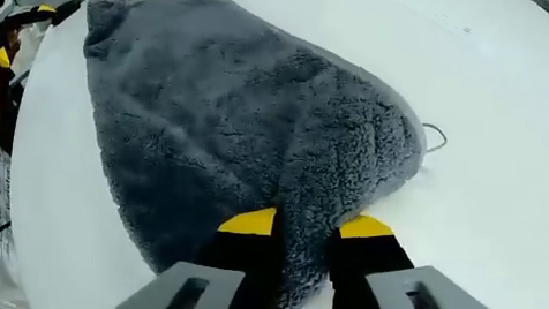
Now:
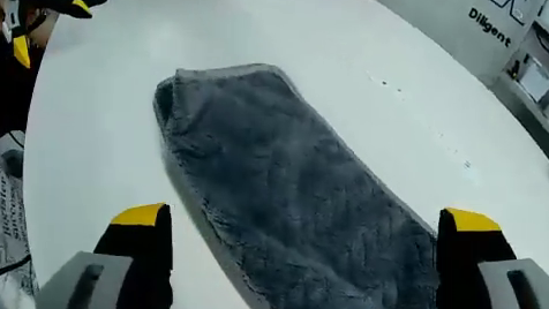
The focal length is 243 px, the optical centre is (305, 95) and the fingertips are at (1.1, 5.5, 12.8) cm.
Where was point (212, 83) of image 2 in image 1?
[130, 6]
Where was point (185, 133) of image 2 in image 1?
[94, 42]
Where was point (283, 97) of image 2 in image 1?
out of view
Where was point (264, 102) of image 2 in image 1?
[176, 5]
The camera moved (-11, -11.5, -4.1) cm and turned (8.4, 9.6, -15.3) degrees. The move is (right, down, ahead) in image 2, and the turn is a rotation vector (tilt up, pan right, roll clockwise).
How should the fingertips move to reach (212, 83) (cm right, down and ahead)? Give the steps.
Match in image 1: (130, 6)
Lens distortion: too large to triangulate
Estimated depth ≈ 25.7 cm
Right of the camera ≈ -10.4 cm
Down from the camera ≈ -1.3 cm
From the fingertips = (right, down, depth) - fingertips = (-10.4, -1.3, 25.7) - (1.1, 5.5, 12.8) = (-11.5, -6.8, 12.9) cm
Between the fingers? no
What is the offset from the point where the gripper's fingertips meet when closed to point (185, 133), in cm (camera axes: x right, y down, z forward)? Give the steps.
Match in image 1: (94, 42)
Lens distortion: too large to triangulate
Estimated depth ≈ 19.9 cm
Right of the camera ≈ -10.9 cm
Down from the camera ≈ 3.4 cm
From the fingertips = (right, down, depth) - fingertips = (-10.9, 3.4, 19.9) - (1.1, 5.5, 12.8) = (-12.0, -2.1, 7.1) cm
Between the fingers? no
